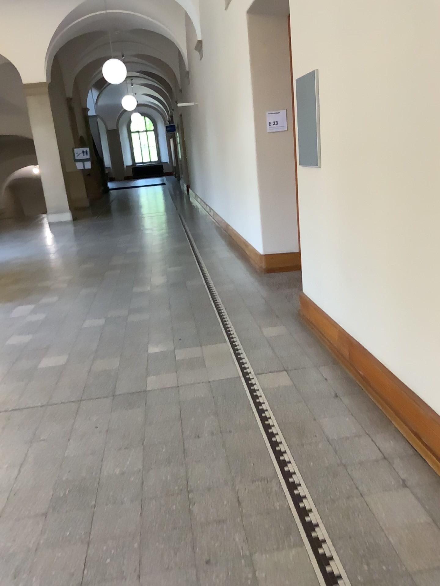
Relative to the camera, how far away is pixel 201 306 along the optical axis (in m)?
4.55

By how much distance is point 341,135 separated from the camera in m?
2.75

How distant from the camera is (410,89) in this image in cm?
198

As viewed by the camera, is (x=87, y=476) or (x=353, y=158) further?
(x=353, y=158)

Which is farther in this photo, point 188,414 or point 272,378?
point 272,378

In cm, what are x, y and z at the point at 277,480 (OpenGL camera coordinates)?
(25, -84, -212)

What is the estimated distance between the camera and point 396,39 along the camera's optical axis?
204 centimetres

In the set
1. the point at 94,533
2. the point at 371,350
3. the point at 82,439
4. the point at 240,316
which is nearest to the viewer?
the point at 94,533

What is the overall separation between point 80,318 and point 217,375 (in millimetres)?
1906

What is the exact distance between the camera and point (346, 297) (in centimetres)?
303

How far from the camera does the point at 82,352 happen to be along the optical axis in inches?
148

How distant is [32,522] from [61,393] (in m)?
1.15

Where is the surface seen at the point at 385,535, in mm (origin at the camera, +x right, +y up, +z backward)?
(604, -907, -1776)

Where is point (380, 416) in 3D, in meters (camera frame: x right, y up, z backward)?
(0.84, -0.68, -2.54)

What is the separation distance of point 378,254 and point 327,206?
773 millimetres

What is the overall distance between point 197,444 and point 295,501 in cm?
63

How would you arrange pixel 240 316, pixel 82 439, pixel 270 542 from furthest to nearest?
pixel 240 316 → pixel 82 439 → pixel 270 542

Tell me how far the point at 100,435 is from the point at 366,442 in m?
1.36

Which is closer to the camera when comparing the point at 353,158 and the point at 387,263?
the point at 387,263

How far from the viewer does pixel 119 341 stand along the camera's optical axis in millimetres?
3918

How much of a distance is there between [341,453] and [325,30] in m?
2.34

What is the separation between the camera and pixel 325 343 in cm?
340

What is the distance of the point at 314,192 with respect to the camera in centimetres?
339
